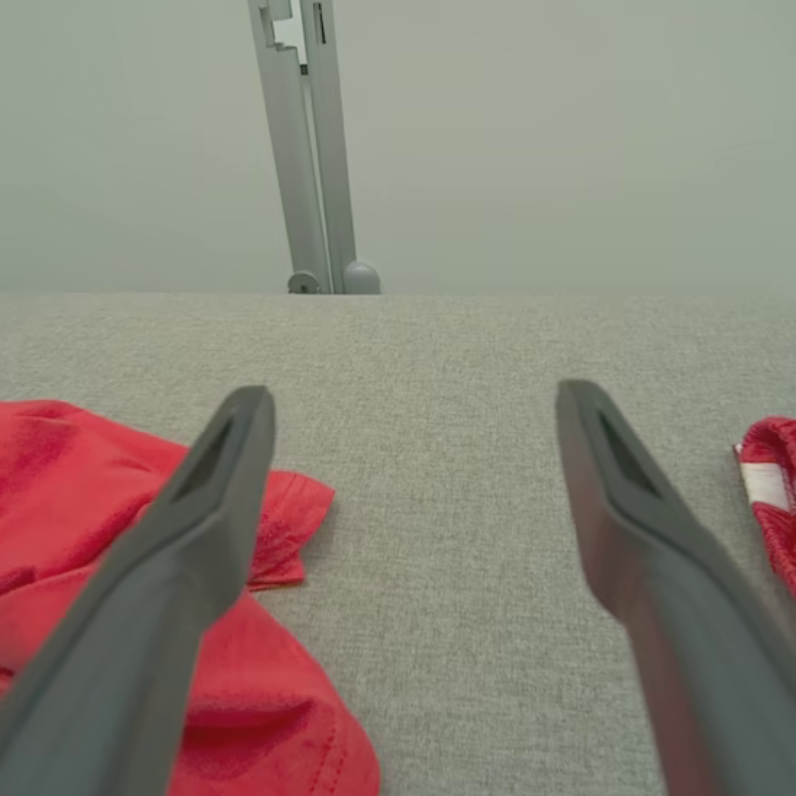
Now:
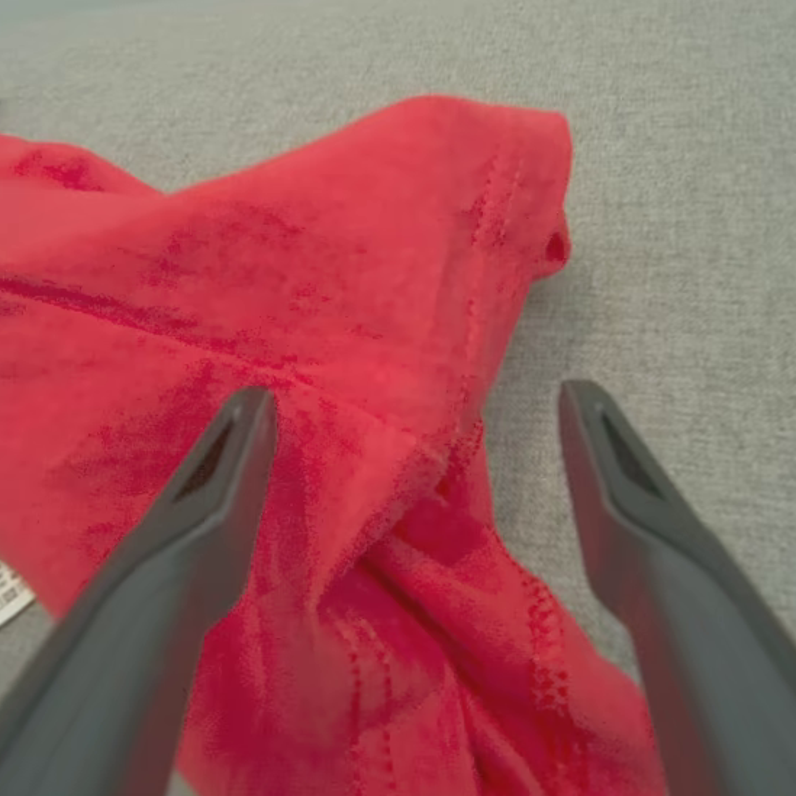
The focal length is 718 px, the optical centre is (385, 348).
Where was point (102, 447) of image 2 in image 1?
hidden
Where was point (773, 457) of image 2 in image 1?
[493, 670]
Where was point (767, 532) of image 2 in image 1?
[485, 717]
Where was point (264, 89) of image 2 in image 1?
[186, 392]
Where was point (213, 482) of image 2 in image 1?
on the gripper
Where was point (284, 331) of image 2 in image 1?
hidden
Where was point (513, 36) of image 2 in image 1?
[366, 366]
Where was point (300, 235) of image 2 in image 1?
hidden
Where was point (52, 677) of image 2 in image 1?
on the gripper
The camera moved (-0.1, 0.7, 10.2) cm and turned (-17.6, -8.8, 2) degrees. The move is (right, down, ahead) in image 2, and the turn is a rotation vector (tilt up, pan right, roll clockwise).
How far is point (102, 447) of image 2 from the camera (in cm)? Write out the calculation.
Match in image 1: hidden, so can't triangulate
Estimated depth ~ 10.8 cm
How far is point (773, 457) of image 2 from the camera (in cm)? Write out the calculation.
Match in image 1: (493, 670)
Lens distortion: small
With the camera's turn undone = (493, 670) rotated by (17.6, 8.8, -2) degrees = (603, 431)
Shift in x = 603 - 773 = -170 px
Pixels from centre = 603 - 385 = 218 px
Depth = (focal length * move right - pixels from centre * move ahead) / shift = (718 * (-0.1) - 218 * 10.2) / (-170) = (-71.8 - 2223.6) / (-170) = -2295.4 / (-170) = 13.5 cm
